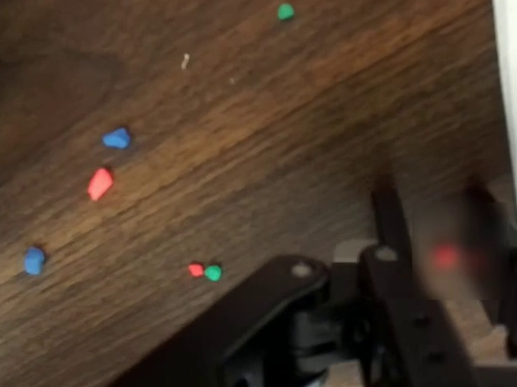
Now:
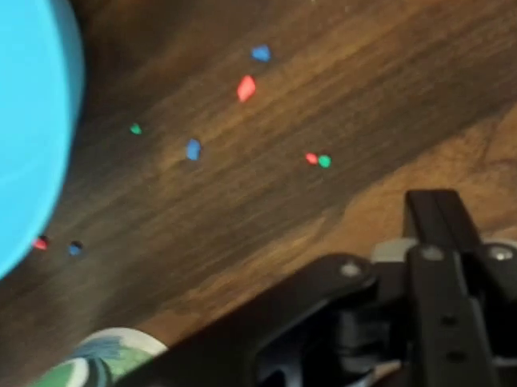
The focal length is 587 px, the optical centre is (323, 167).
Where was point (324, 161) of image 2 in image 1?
[213, 272]
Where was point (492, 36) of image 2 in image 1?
[431, 117]
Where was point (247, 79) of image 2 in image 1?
[101, 172]
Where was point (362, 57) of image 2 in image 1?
[256, 143]
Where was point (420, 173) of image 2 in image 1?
hidden
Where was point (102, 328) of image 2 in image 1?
out of view
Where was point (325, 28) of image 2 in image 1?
[203, 105]
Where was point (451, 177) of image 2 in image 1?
hidden
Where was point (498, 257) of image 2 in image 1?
on the gripper
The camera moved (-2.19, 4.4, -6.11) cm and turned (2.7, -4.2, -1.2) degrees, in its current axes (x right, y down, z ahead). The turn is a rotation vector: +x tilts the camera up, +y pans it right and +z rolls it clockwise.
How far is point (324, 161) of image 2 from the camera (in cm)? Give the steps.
Same point in image 1: (213, 272)
Lens distortion: small
Without the rotation = (213, 272) rotated by (-2.7, 4.2, 1.2) degrees = (254, 298)
Shift in y = 298 − 161 = 137 px
Pixels from centre = 298 − 167 = 131 px
Depth = (focal length × move down − pixels from centre × move ahead) / shift = (587 × 4.4 − 131 × (-6.11)) / 137 = (2582.8 − (-800.41)) / 137 = 3383.21 / 137 = 24.7 cm
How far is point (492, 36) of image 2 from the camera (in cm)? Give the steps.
Same point in image 1: (431, 117)
Lens distortion: small
Without the rotation = (431, 117) rotated by (-2.7, 4.2, 1.2) degrees = (477, 147)
Shift in y = 147 − 36 = 111 px
Pixels from centre = 147 − 167 = -20 px
Depth = (focal length × move down − pixels from centre × move ahead) / shift = (587 × 4.4 − (-20) × (-6.11)) / 111 = (2582.8 − 122.2) / 111 = 2460.6 / 111 = 22.2 cm
